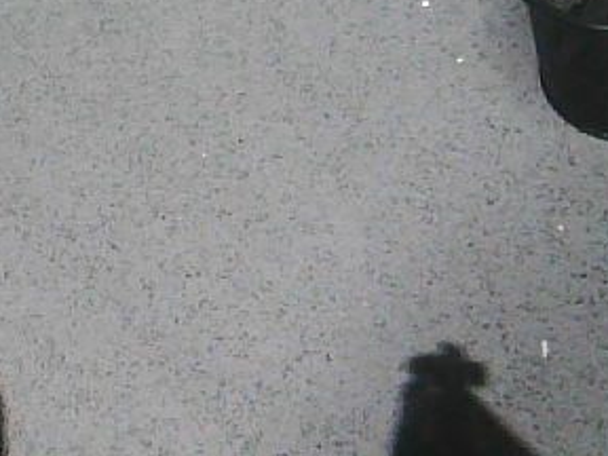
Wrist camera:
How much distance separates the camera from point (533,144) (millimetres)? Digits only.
476
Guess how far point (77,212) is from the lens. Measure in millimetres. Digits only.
534
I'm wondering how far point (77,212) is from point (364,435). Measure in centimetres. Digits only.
19.2
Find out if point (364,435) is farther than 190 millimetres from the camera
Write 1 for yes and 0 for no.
1
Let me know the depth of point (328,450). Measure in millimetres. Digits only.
448
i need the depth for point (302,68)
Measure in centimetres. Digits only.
52.9
